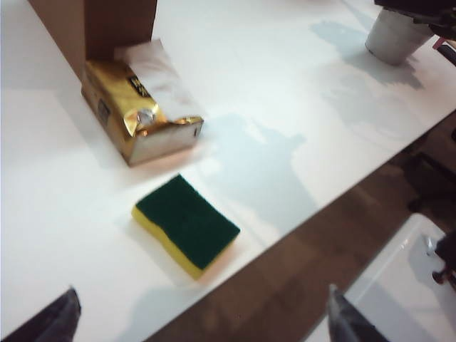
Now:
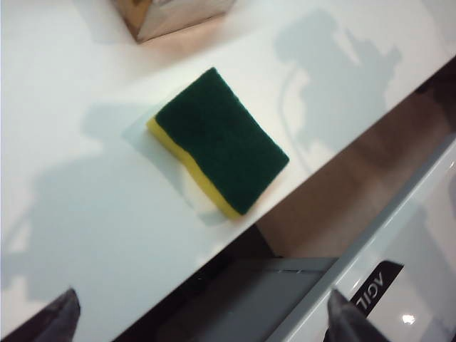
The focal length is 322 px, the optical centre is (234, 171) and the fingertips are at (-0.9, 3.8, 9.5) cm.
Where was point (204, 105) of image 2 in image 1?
[172, 196]
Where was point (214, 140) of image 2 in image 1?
[179, 218]
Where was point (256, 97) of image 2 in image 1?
[218, 196]
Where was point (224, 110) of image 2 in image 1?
[187, 199]
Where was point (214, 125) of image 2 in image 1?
[179, 208]
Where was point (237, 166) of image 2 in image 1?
[197, 234]
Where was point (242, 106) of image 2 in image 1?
[201, 196]
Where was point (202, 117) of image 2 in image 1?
[170, 203]
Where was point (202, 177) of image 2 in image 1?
[170, 243]
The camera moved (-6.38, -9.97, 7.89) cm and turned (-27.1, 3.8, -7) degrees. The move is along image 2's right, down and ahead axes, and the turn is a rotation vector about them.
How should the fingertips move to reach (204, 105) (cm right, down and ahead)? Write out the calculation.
Match in image 1: (172, 196)
Lens distortion: small
Without the rotation = (172, 196) rotated by (27.1, -3.8, 7) degrees = (150, 26)
Parallax in y = 26 - 105 = -79 px
Pixels from centre = 26 - 171 = -145 px
Depth = (focal length * move down - pixels from centre * move ahead) / parallax = (322 * (-9.97) - (-145) * 7.89) / (-79) = (-3210.34 - (-1144.05)) / (-79) = -2066.29 / (-79) = 26.2 cm
Right of the camera = (x - centre x) * depth / focal length = (204 - 234) * 26.2 / 322 = -2.4 cm
Down from the camera = (y - centre y) * depth / focal length = (105 - 171) * 26.2 / 322 = -5.4 cm
From the fingertips = (right, down, depth) - fingertips = (-2.4, -5.4, 26.2) - (-0.9, 3.8, 9.5) = (-1.5, -9.2, 16.7) cm
Is that point where the fingertips would close? no
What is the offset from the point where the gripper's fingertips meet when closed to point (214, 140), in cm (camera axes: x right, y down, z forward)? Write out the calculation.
Match in image 1: (179, 218)
Lens distortion: small
Without the rotation = (179, 218) rotated by (27.1, -3.8, 7) degrees = (157, 52)
Parallax in y = 52 - 140 = -88 px
Pixels from centre = 52 - 171 = -119 px
Depth = (focal length * move down - pixels from centre * move ahead) / parallax = (322 * (-9.97) - (-119) * 7.89) / (-88) = (-3210.34 - (-938.91)) / (-88) = -2271.43 / (-88) = 25.8 cm
Right of the camera = (x - centre x) * depth / focal length = (214 - 234) * 25.8 / 322 = -1.6 cm
Down from the camera = (y - centre y) * depth / focal length = (140 - 171) * 25.8 / 322 = -2.5 cm
From the fingertips = (right, down, depth) - fingertips = (-1.6, -2.5, 25.8) - (-0.9, 3.8, 9.5) = (-0.7, -6.3, 16.3) cm
Is that point where the fingertips would close? no
